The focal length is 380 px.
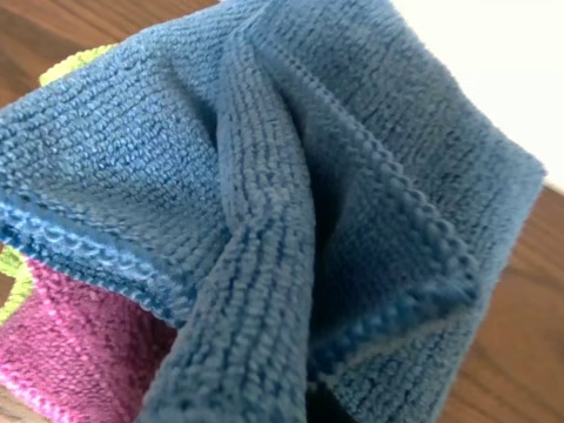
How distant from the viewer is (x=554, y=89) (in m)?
0.255

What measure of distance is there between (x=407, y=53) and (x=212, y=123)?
72 mm

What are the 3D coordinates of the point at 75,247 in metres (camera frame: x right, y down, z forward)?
(-0.043, 0.008, 0.077)

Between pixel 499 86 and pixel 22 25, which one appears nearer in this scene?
pixel 22 25

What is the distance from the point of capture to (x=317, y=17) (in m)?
0.128

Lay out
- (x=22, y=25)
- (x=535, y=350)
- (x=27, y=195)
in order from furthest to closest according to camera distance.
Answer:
(x=535, y=350) → (x=22, y=25) → (x=27, y=195)

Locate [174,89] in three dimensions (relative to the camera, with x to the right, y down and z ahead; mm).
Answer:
(-30, -34, 105)

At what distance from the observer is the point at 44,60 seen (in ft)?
0.665

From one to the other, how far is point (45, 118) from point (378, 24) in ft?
0.356

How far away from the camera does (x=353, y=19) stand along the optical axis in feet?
0.427

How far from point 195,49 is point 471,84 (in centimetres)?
22.7

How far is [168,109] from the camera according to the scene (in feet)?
0.333

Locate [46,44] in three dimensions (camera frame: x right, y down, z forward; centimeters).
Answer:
(-13.3, -9.5, 20.5)

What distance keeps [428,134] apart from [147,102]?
0.275ft

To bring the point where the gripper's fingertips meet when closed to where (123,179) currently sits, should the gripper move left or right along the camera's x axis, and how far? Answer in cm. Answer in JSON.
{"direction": "left", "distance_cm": 3.1}

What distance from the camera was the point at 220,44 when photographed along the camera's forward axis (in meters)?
0.119

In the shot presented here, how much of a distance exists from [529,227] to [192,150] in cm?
25.5

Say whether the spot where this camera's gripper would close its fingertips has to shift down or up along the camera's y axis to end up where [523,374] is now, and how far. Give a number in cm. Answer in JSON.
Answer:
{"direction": "down", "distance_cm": 6.5}

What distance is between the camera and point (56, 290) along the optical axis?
85mm

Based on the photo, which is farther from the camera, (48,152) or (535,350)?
(535,350)

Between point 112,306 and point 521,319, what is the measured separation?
0.829ft

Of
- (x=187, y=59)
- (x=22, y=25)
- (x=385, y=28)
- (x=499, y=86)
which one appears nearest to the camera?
(x=187, y=59)

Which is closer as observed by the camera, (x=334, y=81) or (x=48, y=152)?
(x=48, y=152)

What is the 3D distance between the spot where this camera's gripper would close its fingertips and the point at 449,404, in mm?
180

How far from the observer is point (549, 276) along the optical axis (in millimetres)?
262

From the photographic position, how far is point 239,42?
0.390 feet

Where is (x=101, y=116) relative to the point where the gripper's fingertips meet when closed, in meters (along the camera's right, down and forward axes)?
(-0.039, -0.058, 0.000)
